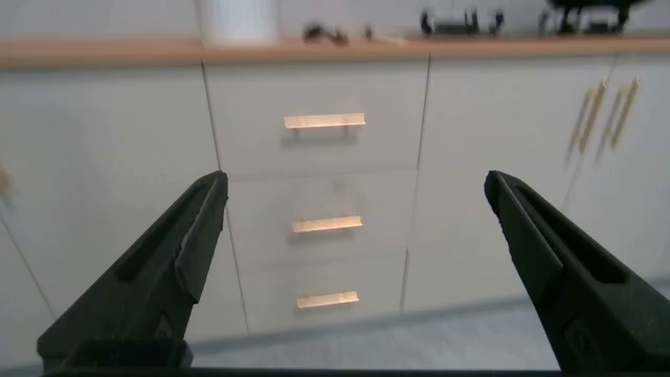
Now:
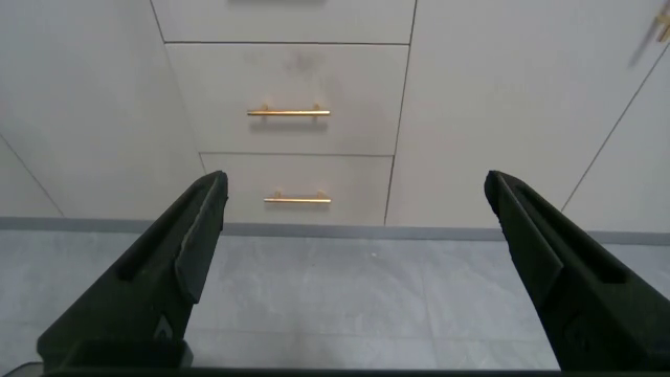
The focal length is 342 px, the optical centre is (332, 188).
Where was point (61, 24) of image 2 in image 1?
[133, 174]
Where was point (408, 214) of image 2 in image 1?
[421, 298]
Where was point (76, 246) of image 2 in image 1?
out of view
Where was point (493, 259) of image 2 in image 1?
[498, 328]
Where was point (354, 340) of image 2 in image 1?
out of view
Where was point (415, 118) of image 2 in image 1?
[424, 218]
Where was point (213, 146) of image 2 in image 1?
[252, 262]
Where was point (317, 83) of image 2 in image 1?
[349, 200]
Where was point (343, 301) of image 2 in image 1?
out of view
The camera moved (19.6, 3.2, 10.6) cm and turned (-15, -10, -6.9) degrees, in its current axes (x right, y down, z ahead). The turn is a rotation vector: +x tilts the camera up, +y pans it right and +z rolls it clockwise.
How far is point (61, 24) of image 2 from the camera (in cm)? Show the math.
Match in image 1: (133, 174)
Lens distortion: small
With the camera's turn undone = (133, 174) rotated by (15, 10, 6.9) degrees = (207, 66)
Parallax in x = 207 - 61 = 146 px
Pixels from centre = 207 - 332 = -125 px
Depth = (focal length * move right - pixels from centre * move ahead) / parallax = (342 * 19.6 - (-125) * 10.6) / 146 = (6703.2 - (-1325)) / 146 = 8028.2 / 146 = 55.0 cm
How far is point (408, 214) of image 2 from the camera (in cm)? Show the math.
Match in image 1: (421, 298)
Lens distortion: small
With the camera's turn undone = (421, 298) rotated by (15, 10, 6.9) degrees = (473, 222)
Parallax in x = 473 - 408 = 65 px
Pixels from centre = 473 - 332 = 141 px
Depth = (focal length * move right - pixels from centre * move ahead) / parallax = (342 * 19.6 - 141 * 10.6) / 65 = (6703.2 - 1494.6) / 65 = 5208.6 / 65 = 80.1 cm
